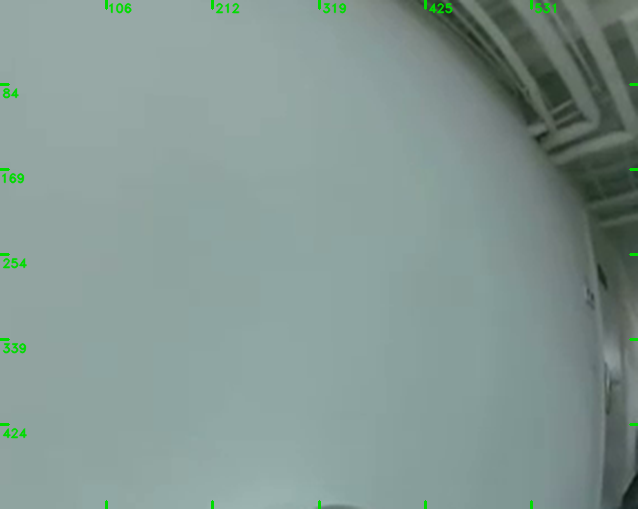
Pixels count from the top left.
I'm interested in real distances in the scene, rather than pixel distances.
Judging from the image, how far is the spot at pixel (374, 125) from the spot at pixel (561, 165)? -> Around 1837 millimeters, point to point.
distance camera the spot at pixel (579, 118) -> Roughly 1580 millimeters.
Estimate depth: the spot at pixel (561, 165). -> Its depth is about 1943 millimeters.
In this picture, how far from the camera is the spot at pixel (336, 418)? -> Roughly 458 millimeters.
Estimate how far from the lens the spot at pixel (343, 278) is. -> It's 560 millimeters away.
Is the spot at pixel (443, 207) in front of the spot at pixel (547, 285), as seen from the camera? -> yes
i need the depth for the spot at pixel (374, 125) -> 768 millimeters from the camera.
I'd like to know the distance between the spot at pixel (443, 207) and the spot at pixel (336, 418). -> Estimated: 590 millimeters.
